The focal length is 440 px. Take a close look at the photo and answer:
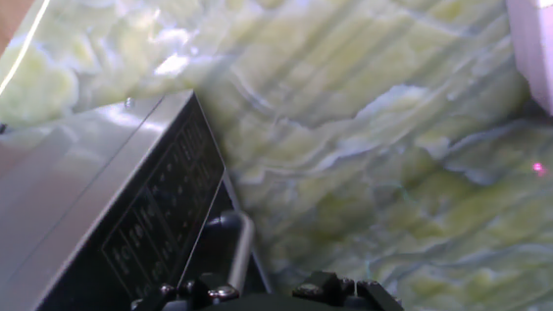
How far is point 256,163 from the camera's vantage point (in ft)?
1.390

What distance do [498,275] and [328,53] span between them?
287 millimetres

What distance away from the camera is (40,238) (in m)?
0.220

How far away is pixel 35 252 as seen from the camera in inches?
8.26

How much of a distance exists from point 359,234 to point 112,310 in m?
0.285

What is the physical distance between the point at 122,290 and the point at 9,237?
0.212 feet

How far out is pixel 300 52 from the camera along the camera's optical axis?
365mm

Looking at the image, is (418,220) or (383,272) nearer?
(418,220)

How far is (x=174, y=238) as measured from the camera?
0.936 ft

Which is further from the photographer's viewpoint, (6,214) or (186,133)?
(186,133)

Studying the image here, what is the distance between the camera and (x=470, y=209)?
1.369ft

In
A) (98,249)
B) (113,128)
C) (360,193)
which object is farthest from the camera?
(360,193)

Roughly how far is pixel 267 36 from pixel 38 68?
209 millimetres

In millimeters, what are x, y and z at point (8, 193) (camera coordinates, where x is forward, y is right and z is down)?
(278, -168, 24)

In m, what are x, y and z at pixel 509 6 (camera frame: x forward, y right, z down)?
(0.319, 0.166, -0.106)

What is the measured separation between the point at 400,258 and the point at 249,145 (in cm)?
19.6

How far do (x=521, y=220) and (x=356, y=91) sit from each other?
0.201 metres

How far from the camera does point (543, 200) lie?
40.3 centimetres

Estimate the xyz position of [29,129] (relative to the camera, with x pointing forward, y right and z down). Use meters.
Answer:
(0.382, -0.211, -0.022)

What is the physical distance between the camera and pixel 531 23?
0.893 ft

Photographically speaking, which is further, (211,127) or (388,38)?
(211,127)

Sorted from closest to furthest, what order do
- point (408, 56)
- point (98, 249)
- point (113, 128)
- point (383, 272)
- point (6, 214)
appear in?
point (98, 249) → point (6, 214) → point (113, 128) → point (408, 56) → point (383, 272)

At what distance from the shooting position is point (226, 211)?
38.2 cm
